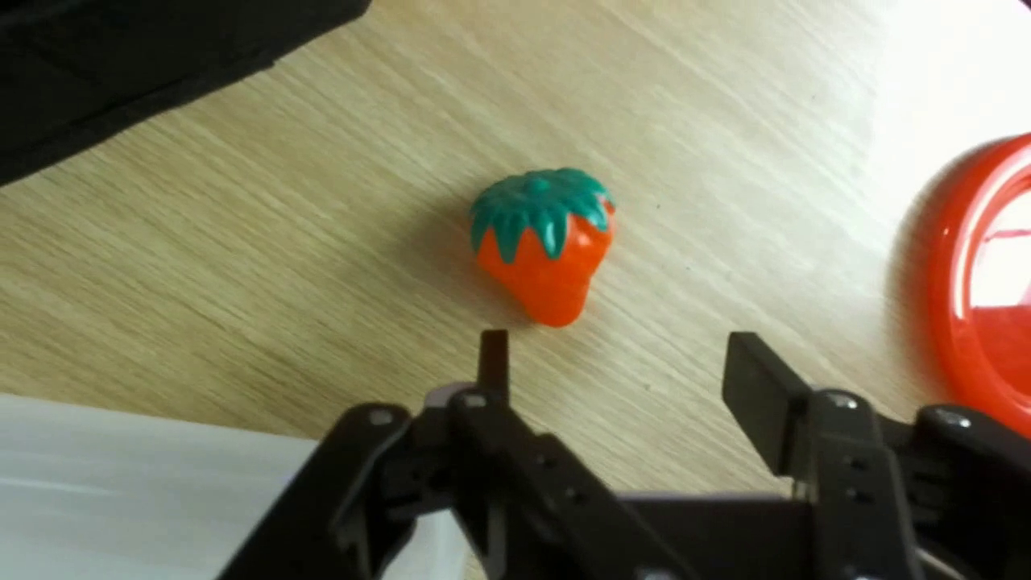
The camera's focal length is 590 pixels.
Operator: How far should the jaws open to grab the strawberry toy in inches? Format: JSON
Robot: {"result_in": 1.6}
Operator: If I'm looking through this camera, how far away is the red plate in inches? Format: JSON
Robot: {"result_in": 9.1}
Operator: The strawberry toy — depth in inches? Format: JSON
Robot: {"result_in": 6.5}
